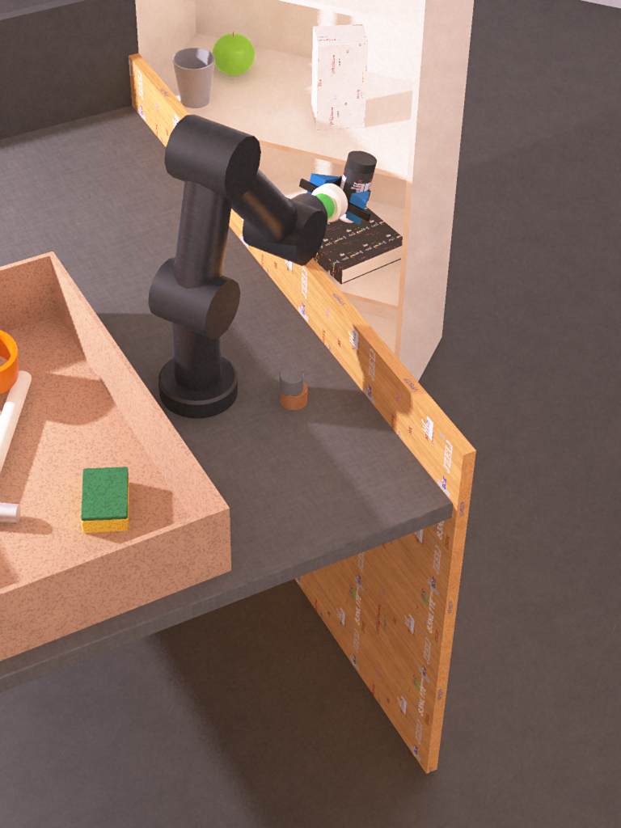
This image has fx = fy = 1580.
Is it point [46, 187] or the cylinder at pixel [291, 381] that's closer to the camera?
cylinder at pixel [291, 381]

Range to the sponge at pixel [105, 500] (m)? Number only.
2.14

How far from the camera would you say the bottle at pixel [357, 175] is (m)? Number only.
2.52

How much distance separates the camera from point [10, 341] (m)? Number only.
2.30

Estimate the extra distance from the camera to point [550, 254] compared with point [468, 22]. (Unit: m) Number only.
0.76

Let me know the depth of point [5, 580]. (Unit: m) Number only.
2.07

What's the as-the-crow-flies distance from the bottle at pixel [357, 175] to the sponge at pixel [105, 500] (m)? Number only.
0.72

